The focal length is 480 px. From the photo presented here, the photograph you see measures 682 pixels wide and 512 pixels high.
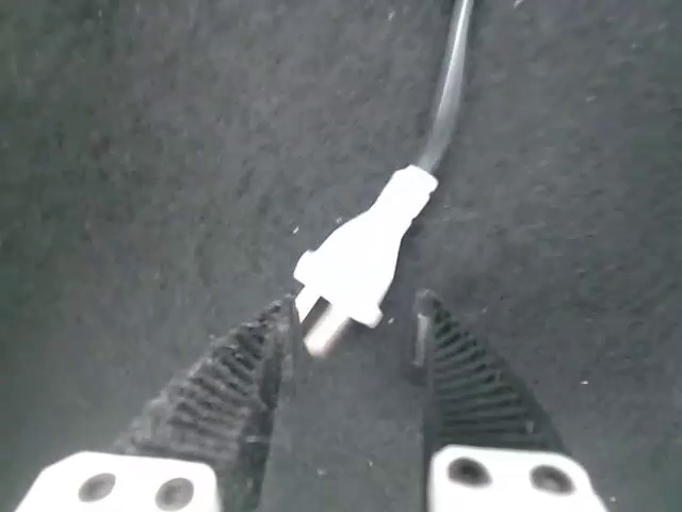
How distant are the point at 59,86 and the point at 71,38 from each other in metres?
0.012

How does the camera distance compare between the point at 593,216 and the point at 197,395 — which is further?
the point at 593,216

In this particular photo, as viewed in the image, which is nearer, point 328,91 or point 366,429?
point 328,91

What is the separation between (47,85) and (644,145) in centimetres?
15.4

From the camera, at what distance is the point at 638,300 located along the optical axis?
5.41 inches

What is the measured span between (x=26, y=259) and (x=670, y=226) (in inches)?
7.01

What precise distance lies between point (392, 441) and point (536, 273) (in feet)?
0.221

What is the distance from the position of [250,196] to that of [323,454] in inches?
3.34

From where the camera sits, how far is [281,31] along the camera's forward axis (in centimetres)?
11.9

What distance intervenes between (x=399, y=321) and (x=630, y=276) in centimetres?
6.5

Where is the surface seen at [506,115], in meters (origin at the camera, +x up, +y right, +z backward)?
(0.034, 0.044, -0.124)

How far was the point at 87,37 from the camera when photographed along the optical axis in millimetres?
120

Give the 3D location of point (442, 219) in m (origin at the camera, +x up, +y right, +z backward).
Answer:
(0.008, 0.029, -0.132)

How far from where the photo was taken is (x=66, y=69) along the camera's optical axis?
122mm

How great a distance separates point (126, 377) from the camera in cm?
14.8

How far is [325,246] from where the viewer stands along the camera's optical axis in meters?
0.133

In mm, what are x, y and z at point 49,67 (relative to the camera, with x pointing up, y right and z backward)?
(46, -72, -122)

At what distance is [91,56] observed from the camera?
0.121 meters

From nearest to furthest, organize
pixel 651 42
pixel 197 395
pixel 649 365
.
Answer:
pixel 197 395, pixel 651 42, pixel 649 365

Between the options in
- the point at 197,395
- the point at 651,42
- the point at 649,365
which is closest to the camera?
the point at 197,395

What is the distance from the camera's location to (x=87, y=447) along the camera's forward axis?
0.509ft

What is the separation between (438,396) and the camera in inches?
3.73
